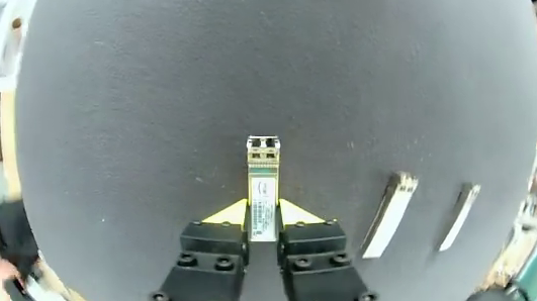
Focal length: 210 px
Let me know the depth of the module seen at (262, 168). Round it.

4 inches.

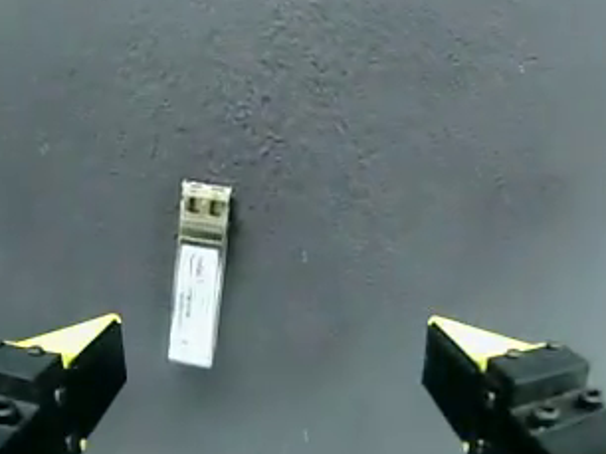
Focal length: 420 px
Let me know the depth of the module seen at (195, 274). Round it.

5 inches.

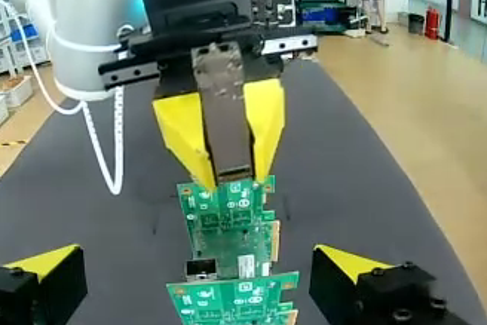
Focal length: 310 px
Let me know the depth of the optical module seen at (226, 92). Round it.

4 inches.

